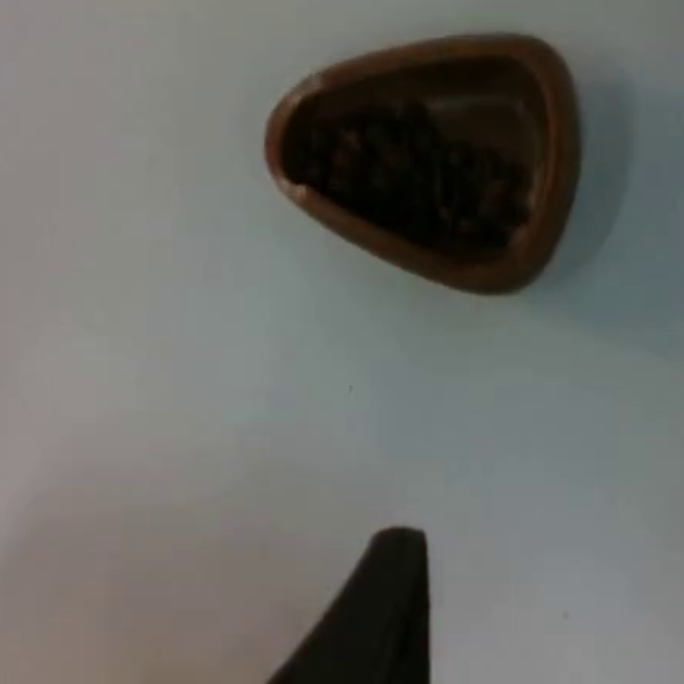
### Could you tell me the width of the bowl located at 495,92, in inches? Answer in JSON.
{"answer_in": 3.7}

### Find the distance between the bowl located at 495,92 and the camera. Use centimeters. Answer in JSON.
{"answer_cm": 28.8}

